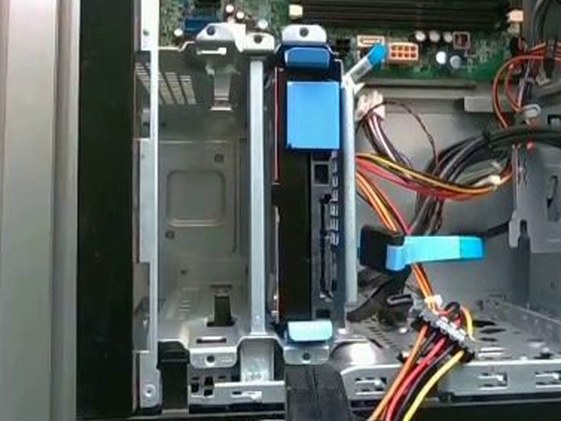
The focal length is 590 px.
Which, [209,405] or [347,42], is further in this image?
[347,42]

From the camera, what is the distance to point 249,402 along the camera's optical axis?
0.216 m

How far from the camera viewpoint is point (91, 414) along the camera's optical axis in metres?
0.203

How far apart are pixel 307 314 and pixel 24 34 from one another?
0.880 feet

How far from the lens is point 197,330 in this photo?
247mm

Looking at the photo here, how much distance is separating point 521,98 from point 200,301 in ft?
0.765

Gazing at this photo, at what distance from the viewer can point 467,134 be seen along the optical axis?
1.284 feet

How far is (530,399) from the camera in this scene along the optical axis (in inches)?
8.73

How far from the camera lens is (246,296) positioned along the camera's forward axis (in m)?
0.338

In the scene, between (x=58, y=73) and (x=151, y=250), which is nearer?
(x=151, y=250)

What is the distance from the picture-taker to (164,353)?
0.690ft

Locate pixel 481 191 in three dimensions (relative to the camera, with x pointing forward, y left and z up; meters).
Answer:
(0.328, -0.112, 0.011)

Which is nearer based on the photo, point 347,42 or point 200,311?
point 200,311

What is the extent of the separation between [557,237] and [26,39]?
1.138ft

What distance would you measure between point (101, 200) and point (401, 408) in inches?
4.95

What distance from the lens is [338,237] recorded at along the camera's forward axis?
0.782 ft

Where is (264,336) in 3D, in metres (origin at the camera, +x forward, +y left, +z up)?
(0.227, 0.006, -0.048)
